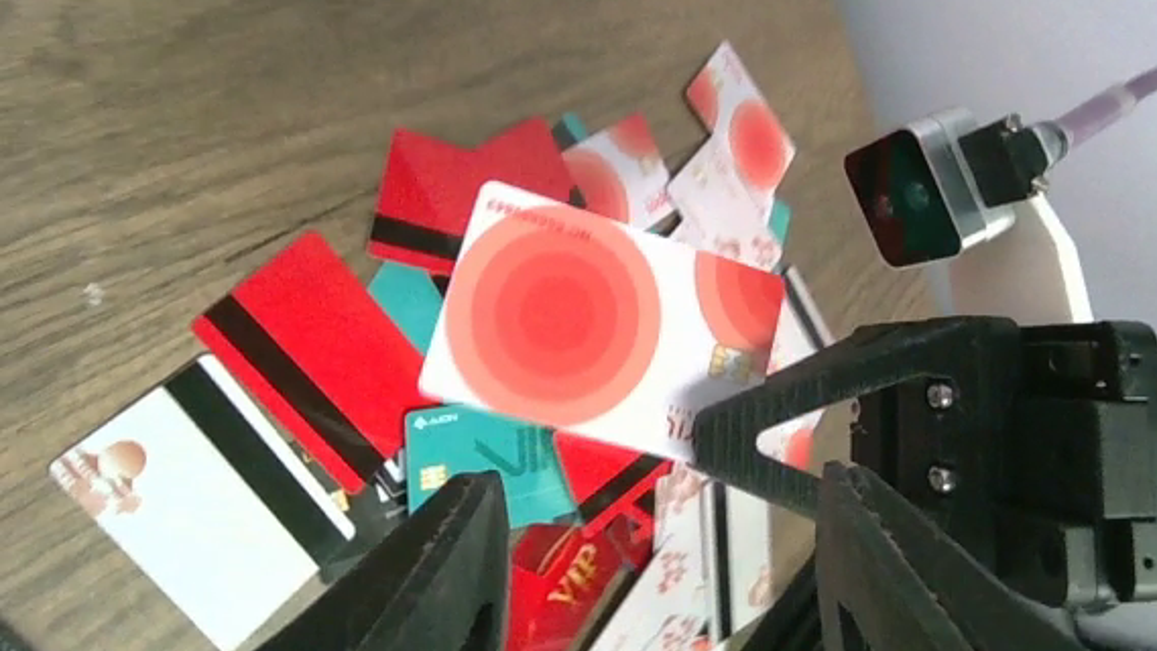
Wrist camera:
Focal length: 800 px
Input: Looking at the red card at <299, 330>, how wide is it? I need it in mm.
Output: I'd put it at 52 mm.
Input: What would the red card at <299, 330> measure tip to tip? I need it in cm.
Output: It's about 8 cm long.
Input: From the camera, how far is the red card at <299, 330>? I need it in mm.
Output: I'd say 288 mm.
